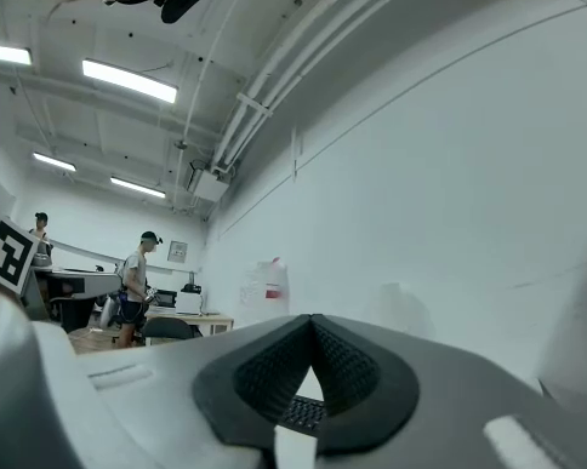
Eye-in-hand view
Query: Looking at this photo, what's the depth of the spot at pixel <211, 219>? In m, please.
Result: 4.80
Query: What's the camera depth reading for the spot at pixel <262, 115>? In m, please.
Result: 1.70
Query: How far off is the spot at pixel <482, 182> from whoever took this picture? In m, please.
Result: 0.47
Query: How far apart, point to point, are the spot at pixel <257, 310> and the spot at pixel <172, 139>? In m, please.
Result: 3.40
